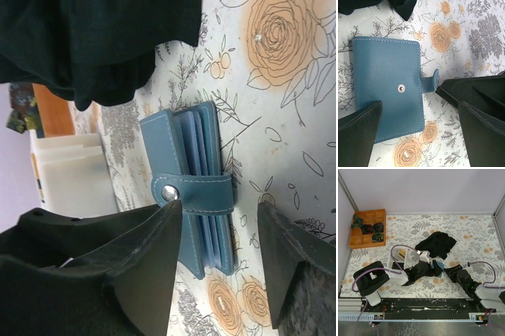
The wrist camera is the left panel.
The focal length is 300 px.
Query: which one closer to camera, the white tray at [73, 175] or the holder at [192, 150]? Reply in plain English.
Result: Out of the white tray at [73, 175] and the holder at [192, 150], closest to the camera is the holder.
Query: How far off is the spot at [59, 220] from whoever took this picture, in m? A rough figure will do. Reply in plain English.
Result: From the lens, the spot at [59, 220] is about 0.26 m away.
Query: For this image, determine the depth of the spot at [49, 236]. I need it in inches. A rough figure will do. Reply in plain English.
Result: The camera sees the spot at [49, 236] at a depth of 10 in.
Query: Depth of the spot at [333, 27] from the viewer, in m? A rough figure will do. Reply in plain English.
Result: The spot at [333, 27] is at a depth of 0.10 m.
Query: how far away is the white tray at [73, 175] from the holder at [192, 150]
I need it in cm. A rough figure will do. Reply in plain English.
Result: The Euclidean distance from the holder at [192, 150] to the white tray at [73, 175] measures 25 cm.
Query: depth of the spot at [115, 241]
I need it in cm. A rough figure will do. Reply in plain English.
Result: The distance from the camera to the spot at [115, 241] is 10 cm.
